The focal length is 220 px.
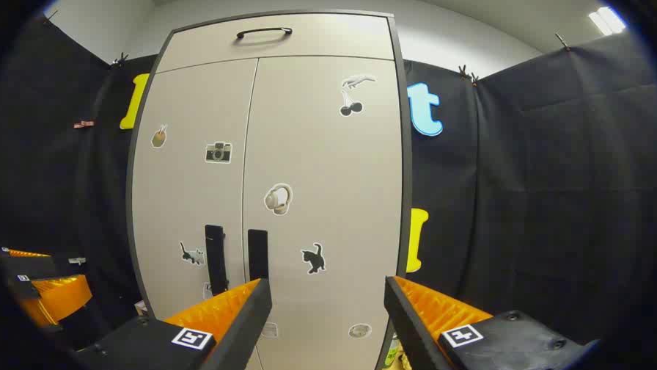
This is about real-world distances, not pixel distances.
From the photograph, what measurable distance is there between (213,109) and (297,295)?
0.40m

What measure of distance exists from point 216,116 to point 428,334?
42.9cm

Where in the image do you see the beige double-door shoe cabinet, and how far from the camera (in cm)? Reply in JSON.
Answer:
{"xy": [325, 198], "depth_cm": 34.1}

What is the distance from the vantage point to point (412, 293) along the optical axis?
109mm

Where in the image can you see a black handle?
(265, 30)

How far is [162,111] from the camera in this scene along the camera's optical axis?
0.35 meters

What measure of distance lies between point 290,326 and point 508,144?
94.0 centimetres

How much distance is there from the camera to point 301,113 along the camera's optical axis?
0.34 meters

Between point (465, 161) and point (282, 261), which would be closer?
point (282, 261)

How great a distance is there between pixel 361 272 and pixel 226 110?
0.39m

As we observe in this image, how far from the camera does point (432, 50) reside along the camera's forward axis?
33.72 inches

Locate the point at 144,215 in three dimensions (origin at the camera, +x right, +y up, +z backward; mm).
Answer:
(-387, -72, -334)

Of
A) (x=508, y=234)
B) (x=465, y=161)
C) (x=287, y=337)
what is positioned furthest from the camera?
(x=465, y=161)

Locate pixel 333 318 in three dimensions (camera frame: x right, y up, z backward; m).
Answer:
(0.011, -0.271, -0.328)

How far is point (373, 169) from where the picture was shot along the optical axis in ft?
1.12

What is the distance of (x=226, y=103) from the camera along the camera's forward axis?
0.34 metres

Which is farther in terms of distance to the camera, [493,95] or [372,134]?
[493,95]

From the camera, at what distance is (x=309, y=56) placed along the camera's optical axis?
0.35 meters

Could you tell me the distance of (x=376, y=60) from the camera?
0.34 meters
